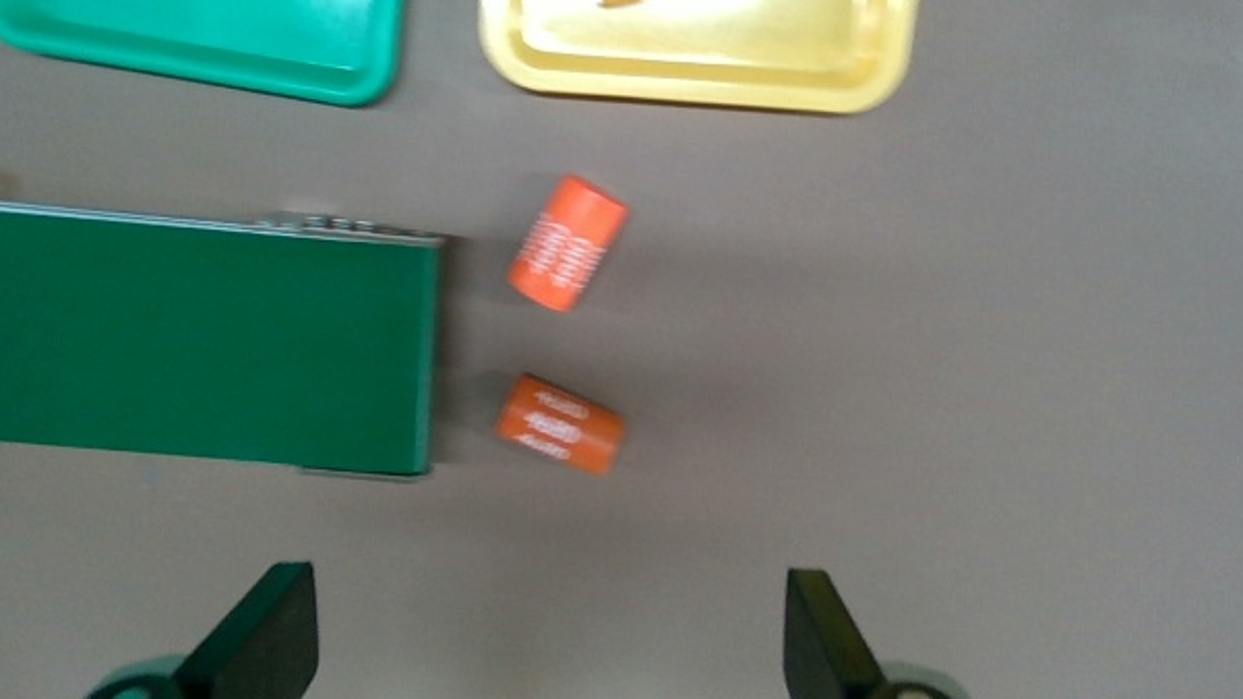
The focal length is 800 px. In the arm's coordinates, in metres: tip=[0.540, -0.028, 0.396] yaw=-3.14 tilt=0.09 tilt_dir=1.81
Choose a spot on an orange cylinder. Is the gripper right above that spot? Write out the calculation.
Orange cylinder: at (549, 418)
Going straight down, the gripper lands at: (576, 272)
Offset right in the picture: about -0.020 m
Offset up in the picture: about -0.101 m
Picture right, in the arm's axes = (cos(yaw), sin(yaw)) = (cos(-3.14), sin(-3.14)) = (-1.000, -0.002)
Picture up, in the arm's axes = (-sin(yaw), cos(yaw)) = (0.002, -1.000)
Move = offset right * picture right + offset up * picture up = -0.020 * (-1.000, -0.002) + (-0.101) * (0.002, -1.000) = (0.020, 0.101) m
New position = tip + move = (0.540, -0.028) + (0.020, 0.101) = (0.560, 0.073) m
Distance to move = sqrt(0.020^2 + 0.101^2) = 0.103 m
Lined up (within 0.02 m)? 0.103 >= 0.02, so no
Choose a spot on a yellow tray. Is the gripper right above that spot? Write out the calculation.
Yellow tray: at (805, 25)
Going straight down, the gripper lands at: (576, 272)
Offset right in the picture: about 0.151 m
Offset up in the picture: about 0.157 m
Picture right, in the arm's axes = (cos(yaw), sin(yaw)) = (cos(-3.14), sin(-3.14)) = (-1.000, -0.002)
Picture up, in the arm's axes = (-sin(yaw), cos(yaw)) = (0.002, -1.000)
Move = offset right * picture right + offset up * picture up = 0.151 * (-1.000, -0.002) + 0.157 * (0.002, -1.000) = (-0.151, -0.157) m
New position = tip + move = (0.540, -0.028) + (-0.151, -0.157) = (0.389, -0.185) m
Distance to move = sqrt((-0.151)^2 + (-0.157)^2) = 0.218 m
Lined up (within 0.02 m)? 0.218 >= 0.02, so no
